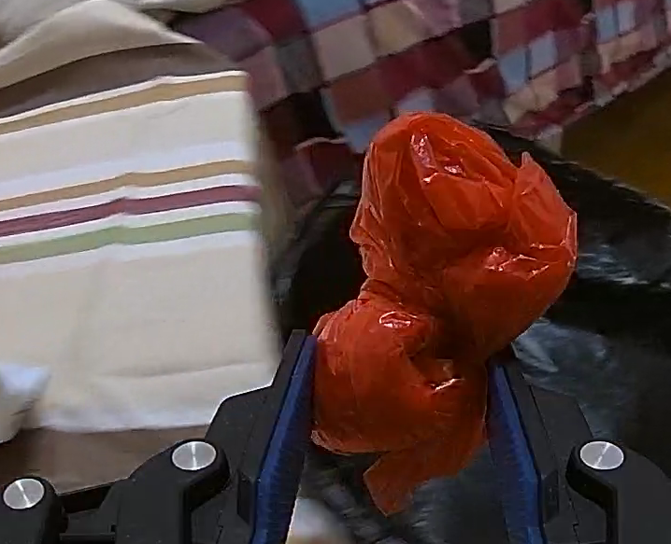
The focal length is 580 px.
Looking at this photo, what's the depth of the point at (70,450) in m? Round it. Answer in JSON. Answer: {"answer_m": 0.18}
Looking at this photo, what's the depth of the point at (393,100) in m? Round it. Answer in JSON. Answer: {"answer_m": 0.62}
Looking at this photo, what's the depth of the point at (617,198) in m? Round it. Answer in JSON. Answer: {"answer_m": 0.33}
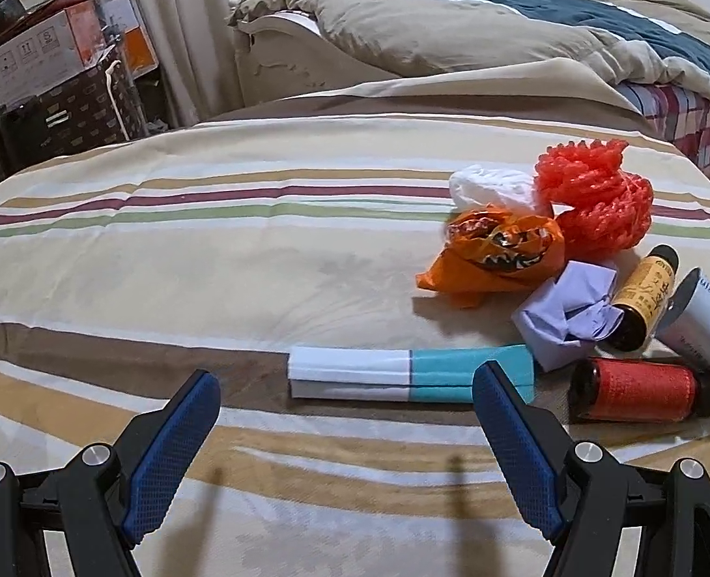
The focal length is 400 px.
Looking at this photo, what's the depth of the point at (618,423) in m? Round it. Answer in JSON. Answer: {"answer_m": 0.13}
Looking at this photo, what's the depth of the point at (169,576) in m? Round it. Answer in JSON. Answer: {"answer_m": 0.10}
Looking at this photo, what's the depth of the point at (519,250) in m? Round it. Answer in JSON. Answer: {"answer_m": 0.15}
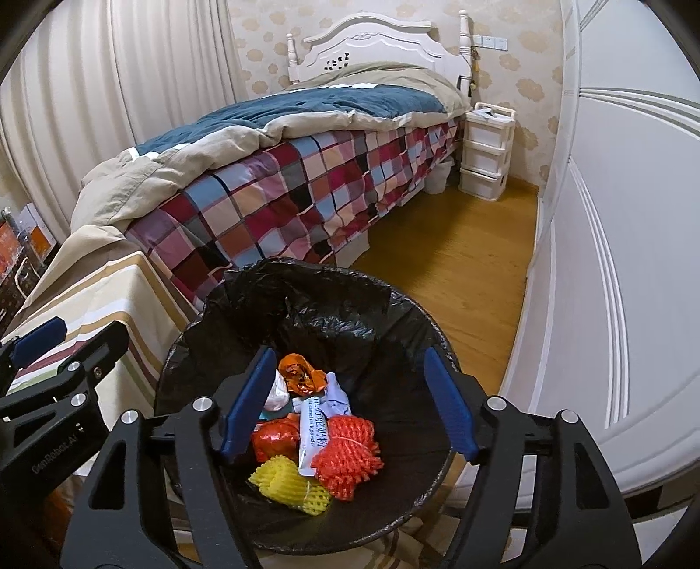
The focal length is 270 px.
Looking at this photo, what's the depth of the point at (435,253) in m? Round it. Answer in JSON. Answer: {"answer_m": 1.15}
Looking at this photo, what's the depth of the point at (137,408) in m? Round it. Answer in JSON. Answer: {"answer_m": 0.14}
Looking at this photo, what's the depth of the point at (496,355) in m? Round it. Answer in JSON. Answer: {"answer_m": 0.77}
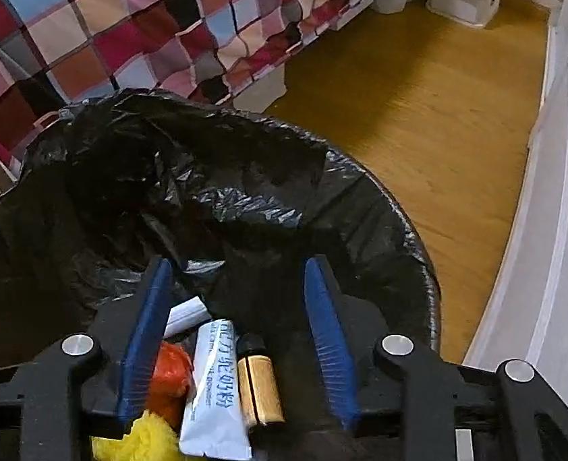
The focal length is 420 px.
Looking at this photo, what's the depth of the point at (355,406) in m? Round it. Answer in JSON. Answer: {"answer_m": 0.07}
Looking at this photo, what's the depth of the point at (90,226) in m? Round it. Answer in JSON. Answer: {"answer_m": 0.28}
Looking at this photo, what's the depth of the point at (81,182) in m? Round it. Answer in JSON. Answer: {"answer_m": 0.26}
